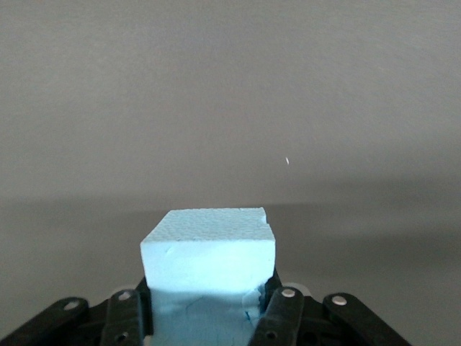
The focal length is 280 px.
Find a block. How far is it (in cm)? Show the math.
Pixel: (209, 259)
Edge pixels: (145, 277), (270, 277)
Size in the image = 270 - 145 = 125 px
Actual size ≈ 5.2 cm
Distance = focal length × actual size / size in the image = 280 × 5.2 / 125 = 11.6 cm
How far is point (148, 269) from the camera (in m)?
0.114
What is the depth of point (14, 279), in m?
0.273
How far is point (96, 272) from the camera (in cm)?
27.0
